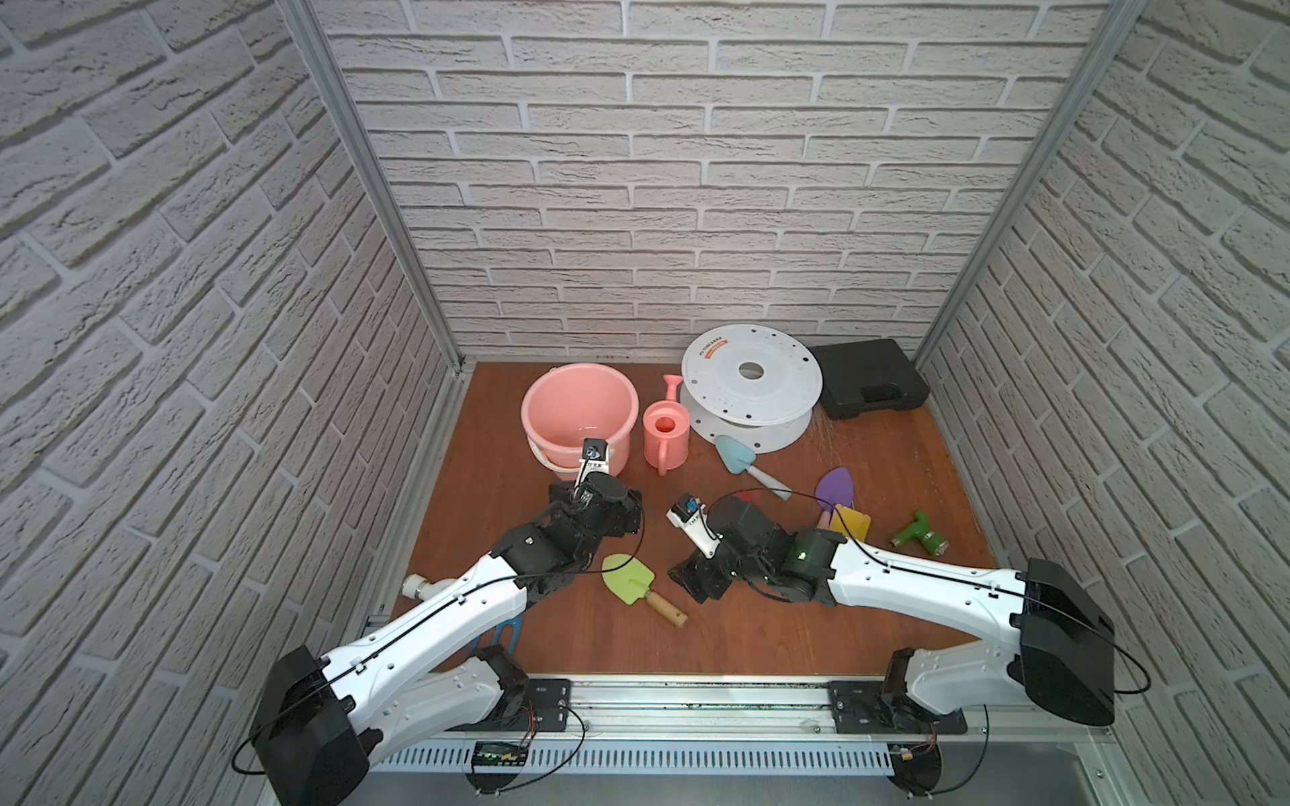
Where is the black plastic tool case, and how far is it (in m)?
(860, 377), 1.081 m
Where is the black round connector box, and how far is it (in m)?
(915, 766), 0.733 m
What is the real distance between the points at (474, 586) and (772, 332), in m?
0.876
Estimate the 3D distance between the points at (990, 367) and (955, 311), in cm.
16.4
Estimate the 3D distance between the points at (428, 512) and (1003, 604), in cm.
93.9
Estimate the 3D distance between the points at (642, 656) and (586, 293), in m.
0.753
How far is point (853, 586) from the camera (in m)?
0.532
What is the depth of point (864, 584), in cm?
52.6
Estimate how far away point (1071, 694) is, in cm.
42.1
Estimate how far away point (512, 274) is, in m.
1.074
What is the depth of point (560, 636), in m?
0.819
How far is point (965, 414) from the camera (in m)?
1.090
